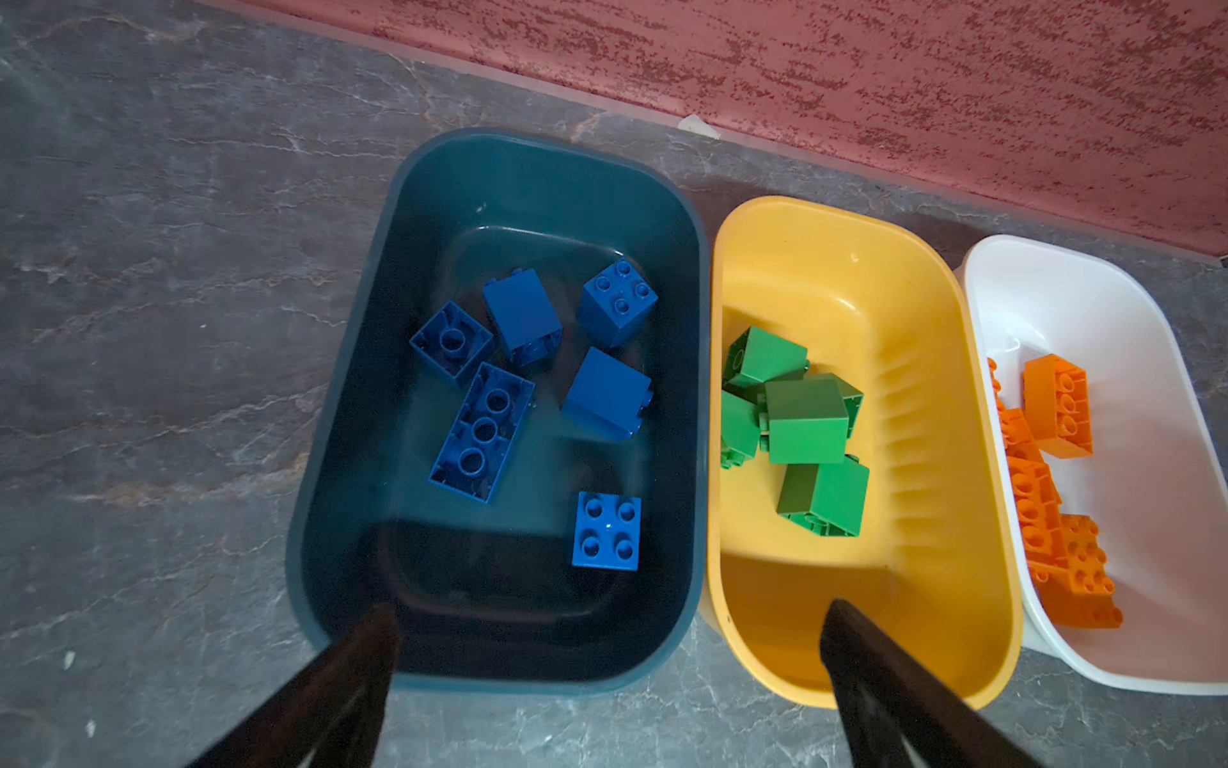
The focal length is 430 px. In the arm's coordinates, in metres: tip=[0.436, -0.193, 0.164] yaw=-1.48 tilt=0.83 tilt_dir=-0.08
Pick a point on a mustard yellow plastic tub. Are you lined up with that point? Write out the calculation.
Mustard yellow plastic tub: pixel (825, 276)
Where the gripper would land, going straight down: (552, 582)
Offset right in the image ≈ 0.182 m
Offset up in the image ≈ 0.184 m
Image right, in the arm's axes = (cos(yaw), sin(yaw)) = (cos(-1.48), sin(-1.48)) = (0.091, -0.996)
Image up, in the arm's axes = (-sin(yaw), cos(yaw)) = (0.996, 0.091)
Move = offset right × image right + offset up × image up = 0.182 × (0.091, -0.996) + 0.184 × (0.996, 0.091) = (0.200, -0.165) m
New position = tip + move = (0.436, -0.193) + (0.200, -0.165) = (0.636, -0.358) m
Distance to move = √(0.200² + (-0.165)²) = 0.259 m
Lined up (within 0.02 m)? 0.259 ≥ 0.02, so no
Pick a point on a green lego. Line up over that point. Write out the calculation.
Green lego: pixel (808, 417)
Where the gripper would land, going straight down: (552, 582)
Offset right in the image ≈ 0.126 m
Offset up in the image ≈ 0.075 m
Image right, in the arm's axes = (cos(yaw), sin(yaw)) = (cos(-1.48), sin(-1.48)) = (0.091, -0.996)
Image up, in the arm's axes = (-sin(yaw), cos(yaw)) = (0.996, 0.091)
Move = offset right × image right + offset up × image up = 0.126 × (0.091, -0.996) + 0.075 × (0.996, 0.091) = (0.086, -0.119) m
New position = tip + move = (0.436, -0.193) + (0.086, -0.119) = (0.522, -0.312) m
Distance to move = √(0.086² + (-0.119)²) = 0.147 m
Lined up to begin with (within 0.02 m)? 0.147 ≥ 0.02, so no
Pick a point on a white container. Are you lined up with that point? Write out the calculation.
White container: pixel (1051, 299)
Where the gripper would land, going straight down: (552, 582)
Offset right in the image ≈ 0.365 m
Offset up in the image ≈ 0.179 m
Image right, in the arm's axes = (cos(yaw), sin(yaw)) = (cos(-1.48), sin(-1.48)) = (0.091, -0.996)
Image up, in the arm's axes = (-sin(yaw), cos(yaw)) = (0.996, 0.091)
Move = offset right × image right + offset up × image up = 0.365 × (0.091, -0.996) + 0.179 × (0.996, 0.091) = (0.211, -0.347) m
New position = tip + move = (0.436, -0.193) + (0.211, -0.347) = (0.647, -0.540) m
Distance to move = √(0.211² + (-0.347)²) = 0.406 m
Lined up (within 0.02 m)? 0.406 ≥ 0.02, so no
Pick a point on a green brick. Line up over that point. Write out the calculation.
Green brick: pixel (765, 358)
Where the gripper would land, going straight down: (552, 582)
Offset right in the image ≈ 0.120 m
Offset up in the image ≈ 0.116 m
Image right, in the arm's axes = (cos(yaw), sin(yaw)) = (cos(-1.48), sin(-1.48)) = (0.091, -0.996)
Image up, in the arm's axes = (-sin(yaw), cos(yaw)) = (0.996, 0.091)
Move = offset right × image right + offset up × image up = 0.120 × (0.091, -0.996) + 0.116 × (0.996, 0.091) = (0.126, -0.109) m
New position = tip + move = (0.436, -0.193) + (0.126, -0.109) = (0.562, -0.302) m
Distance to move = √(0.126² + (-0.109)²) = 0.167 m
Lined up to begin with (within 0.02 m)? 0.167 ≥ 0.02, so no
